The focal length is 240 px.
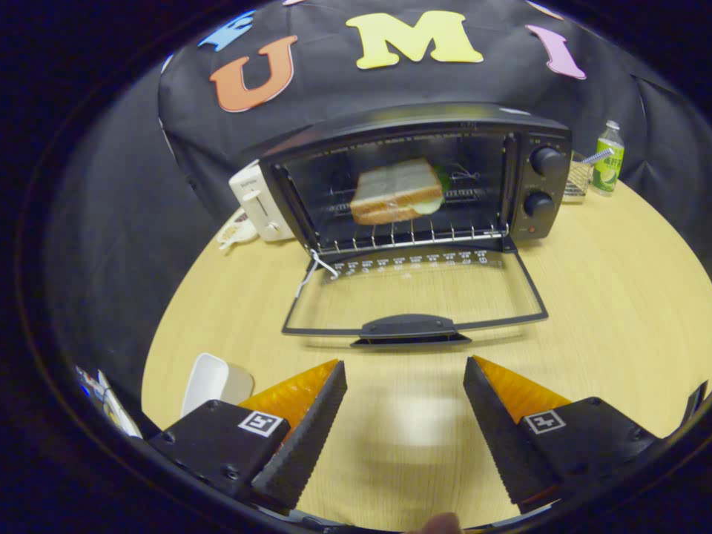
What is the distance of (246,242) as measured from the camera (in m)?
0.496

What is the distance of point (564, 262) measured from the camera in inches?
9.14

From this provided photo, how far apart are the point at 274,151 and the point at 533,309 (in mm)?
338

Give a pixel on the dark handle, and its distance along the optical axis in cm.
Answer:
(409, 326), 20.4 cm

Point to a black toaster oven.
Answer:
[435,178]

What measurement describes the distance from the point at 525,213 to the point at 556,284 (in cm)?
10.9

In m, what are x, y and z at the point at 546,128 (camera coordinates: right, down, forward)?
(0.164, -0.155, 0.136)

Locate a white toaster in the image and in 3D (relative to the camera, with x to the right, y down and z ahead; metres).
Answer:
(259, 202), at (-0.162, -0.120, 0.363)

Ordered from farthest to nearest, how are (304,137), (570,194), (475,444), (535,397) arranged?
(570,194), (304,137), (475,444), (535,397)

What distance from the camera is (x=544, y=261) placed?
0.247 m

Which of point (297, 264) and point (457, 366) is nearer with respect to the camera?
point (457, 366)

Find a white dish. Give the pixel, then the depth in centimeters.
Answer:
[214, 382], 25.0 centimeters

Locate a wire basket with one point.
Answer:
(578, 178)

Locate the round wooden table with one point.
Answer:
(628, 311)

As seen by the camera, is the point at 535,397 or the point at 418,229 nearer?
the point at 535,397

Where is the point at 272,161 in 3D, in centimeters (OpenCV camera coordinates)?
(-9.2, -12.4, 22.1)

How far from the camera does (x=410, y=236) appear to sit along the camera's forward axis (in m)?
0.297

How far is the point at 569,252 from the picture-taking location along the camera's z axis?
240mm

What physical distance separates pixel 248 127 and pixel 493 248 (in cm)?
73.8

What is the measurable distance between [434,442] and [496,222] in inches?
10.93

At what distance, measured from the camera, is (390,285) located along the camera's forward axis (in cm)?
29.4

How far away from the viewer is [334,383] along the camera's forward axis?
12.2 cm

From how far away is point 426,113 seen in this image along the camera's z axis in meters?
0.204
